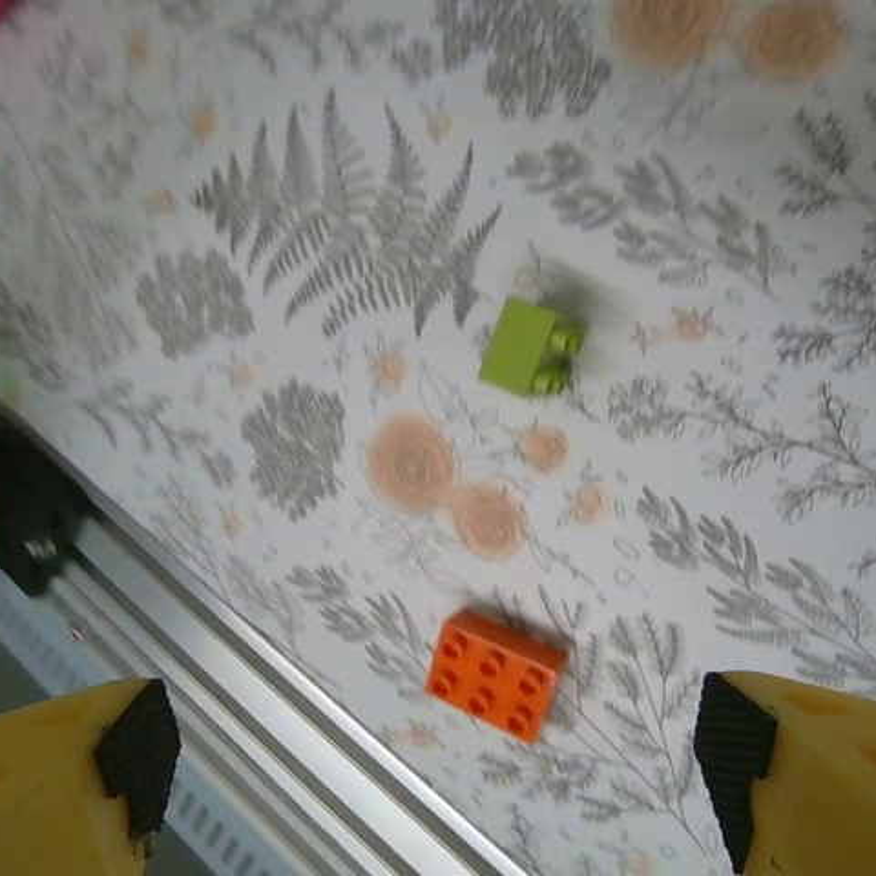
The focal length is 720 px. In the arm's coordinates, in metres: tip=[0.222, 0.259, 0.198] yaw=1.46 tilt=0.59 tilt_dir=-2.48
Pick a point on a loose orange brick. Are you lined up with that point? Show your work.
Loose orange brick: at (497, 670)
Going straight down, the gripper lands at: (644, 519)
Gap right in the picture: about -0.051 m
Gap up in the picture: about -0.056 m
Picture right, in the arm's axes = (cos(yaw), sin(yaw)) = (cos(1.46), sin(1.46)) = (0.111, 0.994)
Picture up, in the arm's axes = (-sin(yaw), cos(yaw)) = (-0.994, 0.111)
Move = gap right * picture right + gap up * picture up = -0.051 * (0.111, 0.994) + (-0.056) * (-0.994, 0.111) = (0.050, -0.057) m
New position = tip + move = (0.222, 0.259) + (0.050, -0.057) = (0.272, 0.202) m
Distance to move = sqrt(0.050^2 + (-0.057)^2) = 0.076 m
Lined up (within 0.02 m)? 0.076 >= 0.02, so no
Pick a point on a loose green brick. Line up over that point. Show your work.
Loose green brick: at (530, 345)
Going straight down, the gripper lands at: (644, 519)
Gap right in the picture: about -0.033 m
Gap up in the picture: about 0.063 m
Picture right, in the arm's axes = (cos(yaw), sin(yaw)) = (cos(1.46), sin(1.46)) = (0.111, 0.994)
Picture up, in the arm's axes = (-sin(yaw), cos(yaw)) = (-0.994, 0.111)
Move = gap right * picture right + gap up * picture up = -0.033 * (0.111, 0.994) + 0.063 * (-0.994, 0.111) = (-0.066, -0.026) m
New position = tip + move = (0.222, 0.259) + (-0.066, -0.026) = (0.156, 0.233) m
Distance to move = sqrt((-0.066)^2 + (-0.026)^2) = 0.071 m
Lined up to begin with (within 0.02 m)? 0.071 >= 0.02, so no
